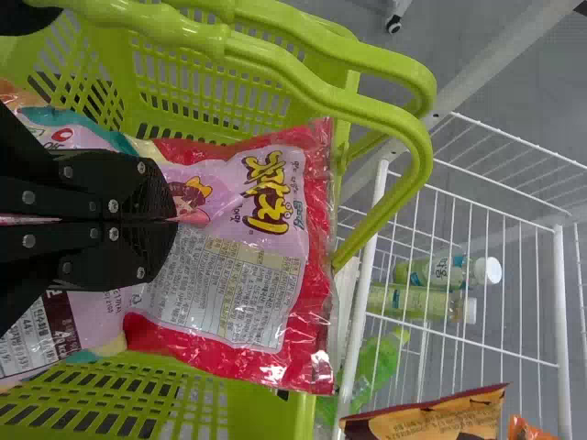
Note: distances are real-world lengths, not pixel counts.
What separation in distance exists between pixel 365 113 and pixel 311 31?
3.4cm

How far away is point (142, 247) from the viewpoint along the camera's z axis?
13.6 cm

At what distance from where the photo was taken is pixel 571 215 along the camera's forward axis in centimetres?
44.7

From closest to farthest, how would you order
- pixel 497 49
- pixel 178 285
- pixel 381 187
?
pixel 178 285, pixel 497 49, pixel 381 187

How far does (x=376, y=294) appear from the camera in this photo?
636 millimetres

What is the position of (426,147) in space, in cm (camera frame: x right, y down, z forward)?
(5.1, -2.8, 14.4)

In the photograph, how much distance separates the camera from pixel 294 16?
122mm

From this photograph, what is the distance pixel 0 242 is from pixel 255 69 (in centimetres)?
8.5

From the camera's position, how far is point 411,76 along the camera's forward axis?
134 millimetres

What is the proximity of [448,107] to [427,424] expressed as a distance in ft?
0.888

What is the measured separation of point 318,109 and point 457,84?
0.235 meters

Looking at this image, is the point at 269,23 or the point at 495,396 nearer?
the point at 269,23

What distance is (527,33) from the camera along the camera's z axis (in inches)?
10.02

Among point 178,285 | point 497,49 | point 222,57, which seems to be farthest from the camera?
point 497,49

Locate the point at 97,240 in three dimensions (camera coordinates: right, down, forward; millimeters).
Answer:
(-64, 7, 114)

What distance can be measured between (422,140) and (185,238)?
0.362 feet

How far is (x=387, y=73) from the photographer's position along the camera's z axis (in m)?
0.133

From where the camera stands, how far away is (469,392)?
0.306m

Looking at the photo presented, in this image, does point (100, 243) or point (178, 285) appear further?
point (178, 285)

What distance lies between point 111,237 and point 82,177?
22 mm

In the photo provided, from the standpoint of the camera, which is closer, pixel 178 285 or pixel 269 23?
pixel 269 23

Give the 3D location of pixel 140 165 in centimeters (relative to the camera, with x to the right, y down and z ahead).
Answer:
(-6.0, -2.0, 13.7)

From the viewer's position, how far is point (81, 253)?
109 mm
